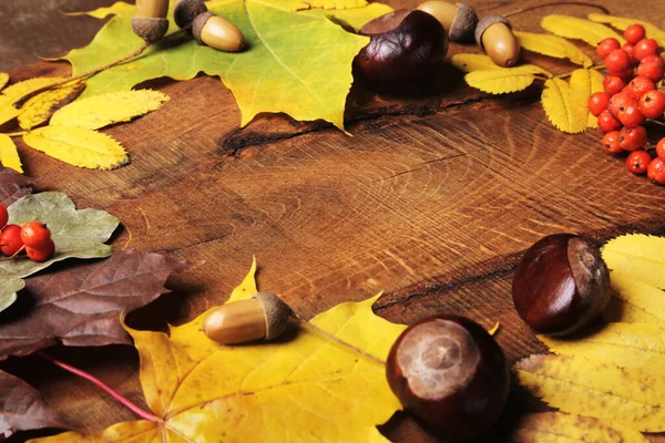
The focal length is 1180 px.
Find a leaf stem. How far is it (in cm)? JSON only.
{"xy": [102, 387], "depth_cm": 31.4}
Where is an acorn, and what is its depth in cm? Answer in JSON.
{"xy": [248, 320], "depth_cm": 31.8}
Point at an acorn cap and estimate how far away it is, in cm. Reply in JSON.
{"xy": [274, 313], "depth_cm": 31.9}
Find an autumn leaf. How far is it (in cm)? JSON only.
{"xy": [595, 390], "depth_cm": 30.9}
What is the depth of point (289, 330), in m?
0.33
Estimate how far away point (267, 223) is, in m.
0.37
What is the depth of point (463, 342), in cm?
29.4
